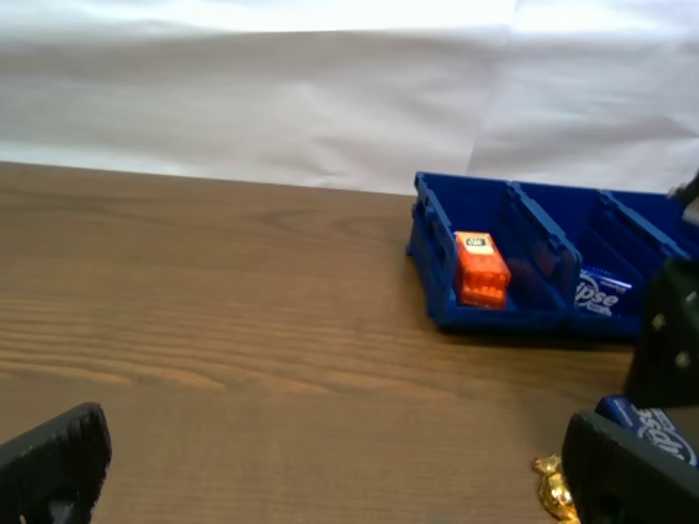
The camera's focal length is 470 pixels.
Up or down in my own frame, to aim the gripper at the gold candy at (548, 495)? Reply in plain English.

In the gripper's own frame, pointing straight at the gold candy at (548, 495) requires the gripper to move down.

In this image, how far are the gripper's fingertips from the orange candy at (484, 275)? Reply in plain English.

The distance separating the orange candy at (484, 275) from the fingertips is 33.4 cm.

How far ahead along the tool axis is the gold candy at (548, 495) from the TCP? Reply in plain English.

Projected onto the approach axis, the distance from the fingertips to the gold candy at (548, 495) comes to 12.2 cm.

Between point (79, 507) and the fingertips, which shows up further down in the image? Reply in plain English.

Point (79, 507) is further down in the image.

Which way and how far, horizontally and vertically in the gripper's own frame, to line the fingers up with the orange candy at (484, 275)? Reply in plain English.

To line the gripper up with the orange candy at (484, 275) in its own frame, it should move 11.6 cm right and 11.5 cm down.

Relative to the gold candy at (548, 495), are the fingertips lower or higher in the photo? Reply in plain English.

In the photo, the fingertips appear higher than the gold candy at (548, 495).

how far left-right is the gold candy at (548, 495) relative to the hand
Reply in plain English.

Measured left/right from the fingertips, the gold candy at (548, 495) sits 12.2 cm right.

